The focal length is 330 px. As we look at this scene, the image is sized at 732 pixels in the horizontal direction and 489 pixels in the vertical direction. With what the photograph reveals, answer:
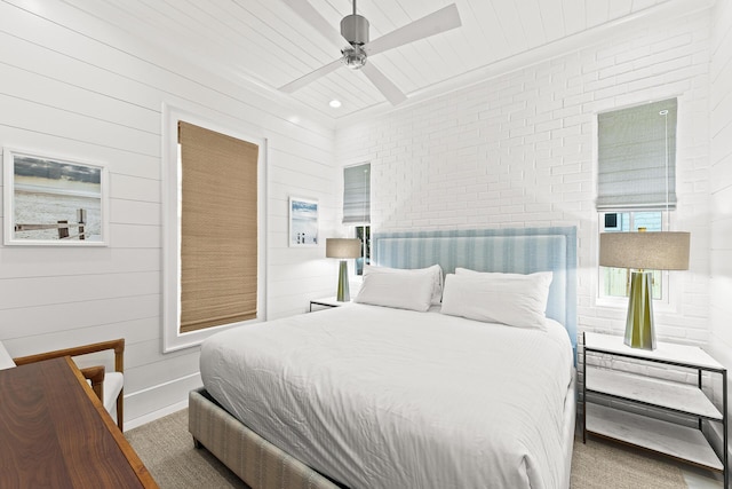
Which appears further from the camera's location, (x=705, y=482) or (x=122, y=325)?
(x=122, y=325)

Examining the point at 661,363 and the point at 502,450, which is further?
the point at 661,363

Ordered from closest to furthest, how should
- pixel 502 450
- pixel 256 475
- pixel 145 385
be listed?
pixel 502 450
pixel 256 475
pixel 145 385

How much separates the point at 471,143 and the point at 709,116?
1633mm

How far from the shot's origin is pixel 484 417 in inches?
42.9

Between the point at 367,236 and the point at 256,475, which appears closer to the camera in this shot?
the point at 256,475

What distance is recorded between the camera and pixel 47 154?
2084mm

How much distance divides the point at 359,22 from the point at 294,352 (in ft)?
6.09

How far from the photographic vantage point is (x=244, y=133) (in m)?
3.25

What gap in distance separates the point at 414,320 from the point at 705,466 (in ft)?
5.71

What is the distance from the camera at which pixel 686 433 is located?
6.77ft

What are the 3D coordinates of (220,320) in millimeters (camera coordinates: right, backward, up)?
(-1358, -3070, -703)

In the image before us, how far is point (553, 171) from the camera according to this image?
278 centimetres

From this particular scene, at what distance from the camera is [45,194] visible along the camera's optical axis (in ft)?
6.85

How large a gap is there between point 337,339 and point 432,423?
94 centimetres

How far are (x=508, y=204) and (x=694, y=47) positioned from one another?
1.56 m

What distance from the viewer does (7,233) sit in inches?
76.4

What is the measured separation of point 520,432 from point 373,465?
515 millimetres

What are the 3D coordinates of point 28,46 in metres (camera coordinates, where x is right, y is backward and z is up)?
(-2.09, -2.04, 1.22)

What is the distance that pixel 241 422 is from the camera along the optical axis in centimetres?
171

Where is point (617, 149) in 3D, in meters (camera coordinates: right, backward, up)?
(1.92, -2.52, 0.72)

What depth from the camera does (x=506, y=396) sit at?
1.23 m

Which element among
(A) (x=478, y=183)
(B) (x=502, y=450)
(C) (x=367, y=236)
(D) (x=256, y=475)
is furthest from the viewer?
(C) (x=367, y=236)
